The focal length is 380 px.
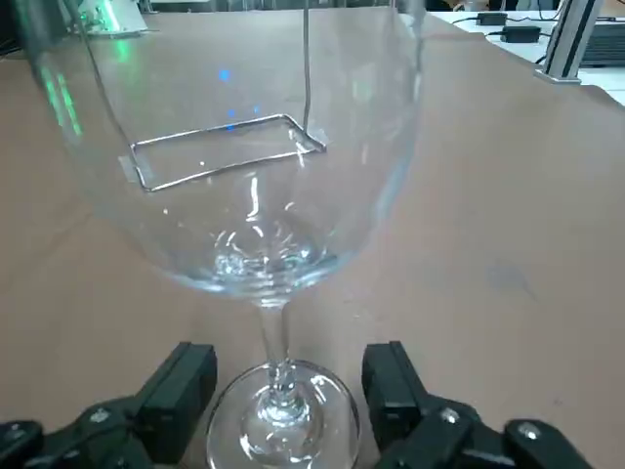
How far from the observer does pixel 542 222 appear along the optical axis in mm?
301

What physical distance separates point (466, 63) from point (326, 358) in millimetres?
746

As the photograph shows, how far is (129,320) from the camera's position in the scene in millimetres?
224

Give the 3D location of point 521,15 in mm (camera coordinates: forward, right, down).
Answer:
(1426, 786, -852)

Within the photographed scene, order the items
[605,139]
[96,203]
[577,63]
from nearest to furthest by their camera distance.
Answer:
[96,203] → [605,139] → [577,63]

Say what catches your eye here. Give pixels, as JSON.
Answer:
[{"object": "goblet", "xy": [264, 195]}]

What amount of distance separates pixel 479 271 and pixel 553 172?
0.189 meters

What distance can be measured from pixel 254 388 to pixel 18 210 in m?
0.287

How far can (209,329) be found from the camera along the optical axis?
8.58 inches

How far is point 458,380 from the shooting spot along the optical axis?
189 mm

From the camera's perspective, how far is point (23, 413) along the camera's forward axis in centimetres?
17.8

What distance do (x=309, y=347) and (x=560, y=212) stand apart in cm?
24.6

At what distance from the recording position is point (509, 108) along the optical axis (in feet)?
1.726

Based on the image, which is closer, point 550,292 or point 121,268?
point 550,292

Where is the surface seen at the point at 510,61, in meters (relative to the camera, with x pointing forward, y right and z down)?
(0.755, 0.393, -0.358)

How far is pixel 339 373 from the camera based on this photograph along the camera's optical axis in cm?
19.4

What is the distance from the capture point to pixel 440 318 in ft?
0.729

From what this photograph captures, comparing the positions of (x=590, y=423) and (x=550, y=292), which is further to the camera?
(x=550, y=292)
